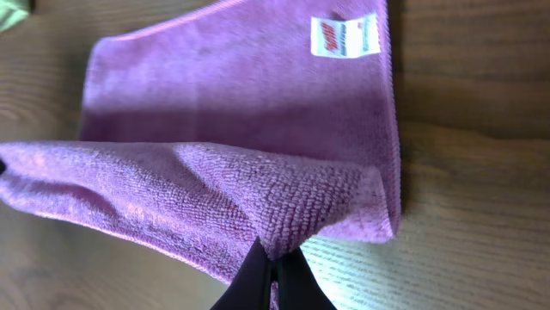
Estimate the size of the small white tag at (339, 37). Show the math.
True size ≈ 3.8 cm
Opposite edges: (311, 39), (378, 35)
Apparent size = √((378 − 311)² + (39 − 35)²) = 67 px
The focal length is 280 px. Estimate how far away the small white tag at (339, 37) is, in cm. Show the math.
Distance = focal length × true size ÷ apparent size = 280 × 3.8 ÷ 67 = 15.9 cm
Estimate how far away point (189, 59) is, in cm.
21.6
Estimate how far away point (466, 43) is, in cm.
13.0
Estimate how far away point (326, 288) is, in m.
0.161
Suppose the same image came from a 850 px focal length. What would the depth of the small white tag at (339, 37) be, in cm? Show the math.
Distance = focal length × true size ÷ apparent size = 850 × 3.8 ÷ 67 = 48.2 cm
